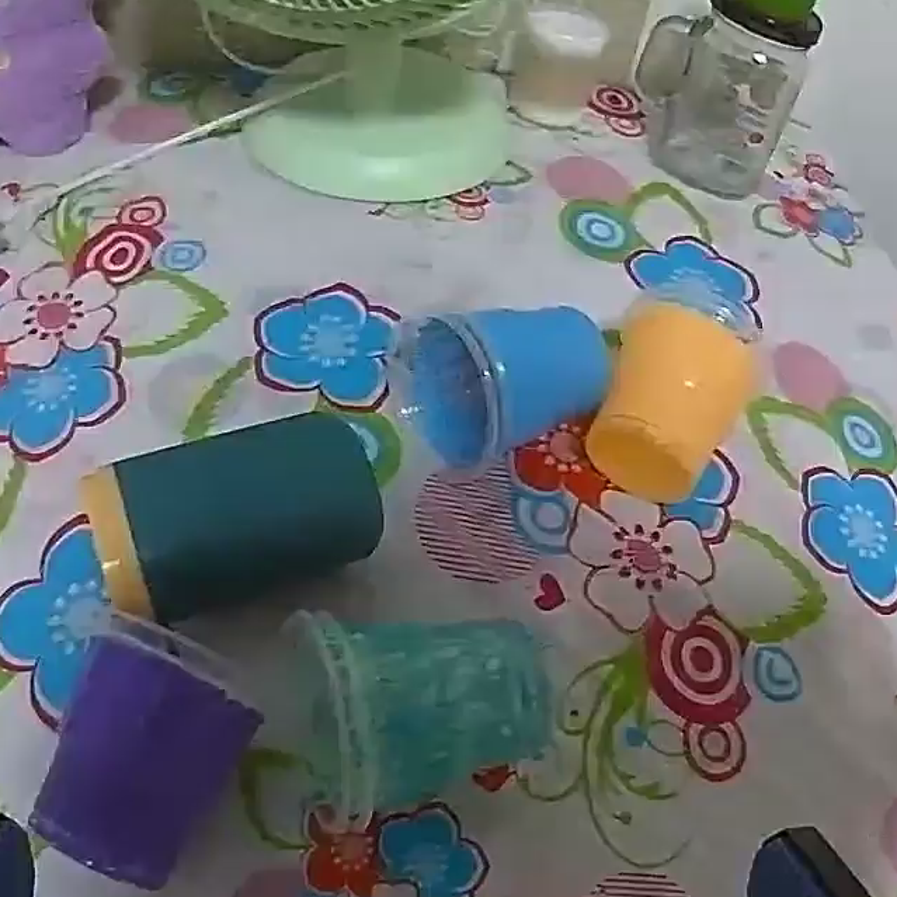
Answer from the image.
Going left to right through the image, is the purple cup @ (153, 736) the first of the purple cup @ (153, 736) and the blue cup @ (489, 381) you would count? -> Yes.
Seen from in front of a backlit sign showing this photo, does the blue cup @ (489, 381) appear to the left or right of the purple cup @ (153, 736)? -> Right.
